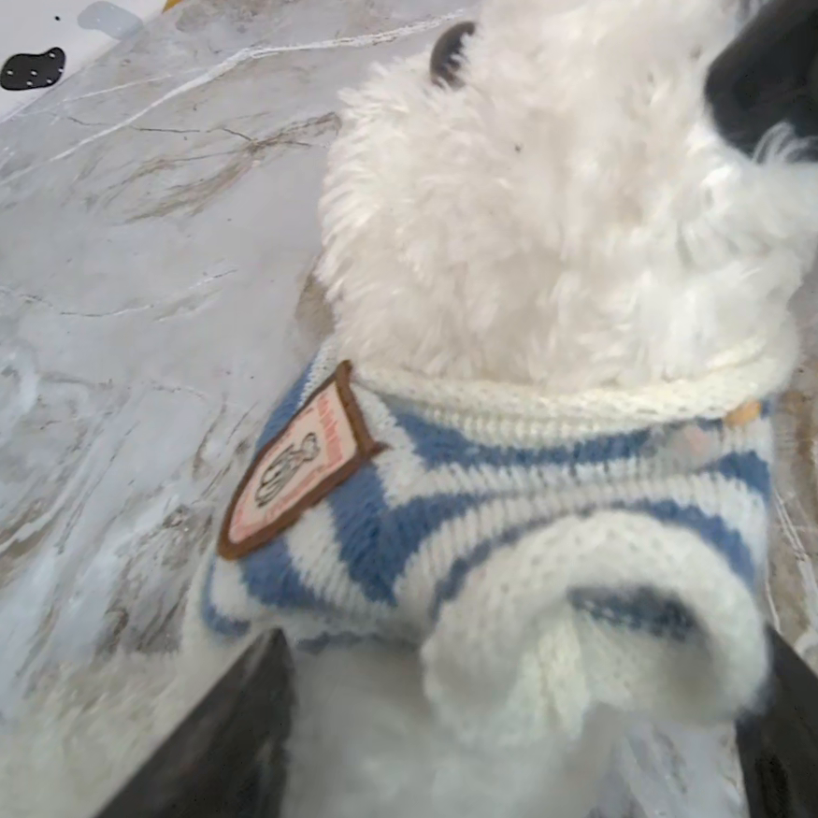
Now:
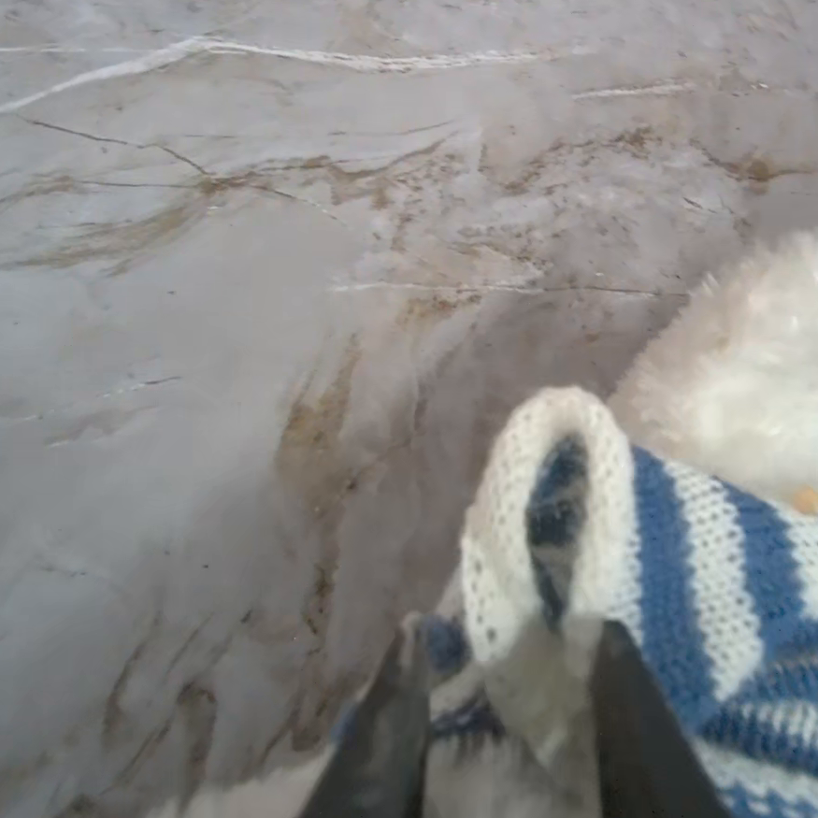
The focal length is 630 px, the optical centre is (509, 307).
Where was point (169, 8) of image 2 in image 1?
[226, 34]
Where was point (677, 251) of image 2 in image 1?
hidden
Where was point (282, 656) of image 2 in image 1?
hidden
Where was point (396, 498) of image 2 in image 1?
hidden
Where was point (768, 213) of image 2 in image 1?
hidden
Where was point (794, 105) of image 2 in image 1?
out of view
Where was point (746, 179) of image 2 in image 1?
hidden
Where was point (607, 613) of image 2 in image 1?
moved
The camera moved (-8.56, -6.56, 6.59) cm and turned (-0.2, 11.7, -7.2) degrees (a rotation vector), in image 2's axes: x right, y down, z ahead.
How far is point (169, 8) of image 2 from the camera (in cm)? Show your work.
Match in image 1: (226, 34)
Lens distortion: small, but non-square pixels can throw off triangulation
Estimated depth ≈ 34.6 cm
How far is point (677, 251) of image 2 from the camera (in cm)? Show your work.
Match in image 1: hidden, so can't triangulate
Estimated depth ≈ 27.8 cm
